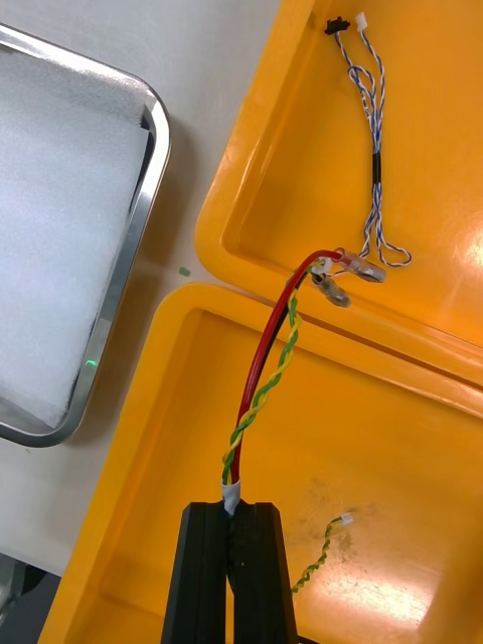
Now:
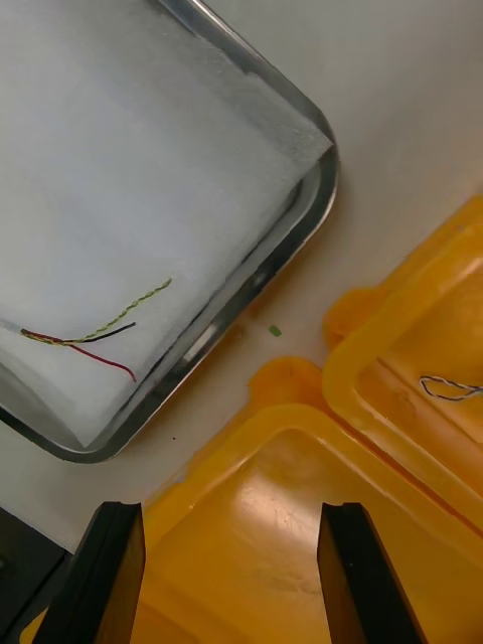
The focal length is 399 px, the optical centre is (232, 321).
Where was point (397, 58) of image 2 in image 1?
[190, 37]
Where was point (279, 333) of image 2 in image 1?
[188, 273]
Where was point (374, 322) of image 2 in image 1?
[215, 190]
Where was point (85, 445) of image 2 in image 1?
[53, 426]
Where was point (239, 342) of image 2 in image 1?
[160, 291]
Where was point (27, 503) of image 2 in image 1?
[27, 534]
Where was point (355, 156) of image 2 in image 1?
[190, 111]
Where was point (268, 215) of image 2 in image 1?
[138, 172]
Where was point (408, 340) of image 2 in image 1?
[290, 237]
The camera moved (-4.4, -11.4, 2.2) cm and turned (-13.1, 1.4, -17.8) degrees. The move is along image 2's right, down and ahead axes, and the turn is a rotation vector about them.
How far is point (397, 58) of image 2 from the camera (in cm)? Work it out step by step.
Match in image 1: (190, 37)
Lens distortion: small
Without the rotation = (190, 37) rotated by (13.1, -1.4, 17.8) degrees = (295, -130)
Disparity in y = -130 - 58 = -188 px
Pixels from centre = -130 - 321 = -451 px
Depth = (focal length * move down - pixels from centre * move ahead) / disparity = (399 * (-11.4) - (-451) * 2.2) / (-188) = (-4548.6 - (-992.2)) / (-188) = -3556.4 / (-188) = 18.9 cm
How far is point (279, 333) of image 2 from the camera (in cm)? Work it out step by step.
Match in image 1: (188, 273)
Lens distortion: small
Without the rotation = (188, 273) rotated by (13.1, -1.4, 17.8) degrees = (208, 164)
Disparity in y = 164 - 333 = -169 px
Pixels from centre = 164 - 321 = -157 px
Depth = (focal length * move down - pixels from centre * move ahead) / disparity = (399 * (-11.4) - (-157) * 2.2) / (-169) = (-4548.6 - (-345.4)) / (-169) = -4203.2 / (-169) = 24.9 cm
